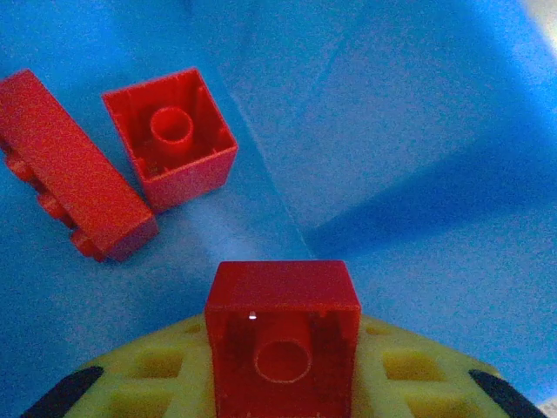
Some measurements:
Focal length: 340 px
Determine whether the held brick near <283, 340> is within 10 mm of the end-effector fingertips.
no
